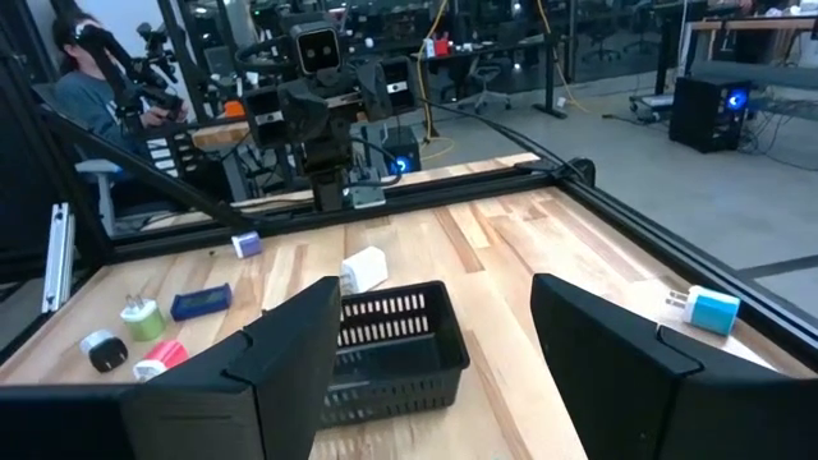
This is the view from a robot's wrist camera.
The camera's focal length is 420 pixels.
Quick one: depth of the blue-and-white plug near (711, 307), in inches? Tell me briefly.
13.8 inches from the camera.
the blue-and-white plug near (711, 307) broader than 2.7 inches
Return a boolean.
false
Work out how long the blue-and-white plug near (711, 307) is. I need it in inches. Tell me briefly.
close to 2.4 inches
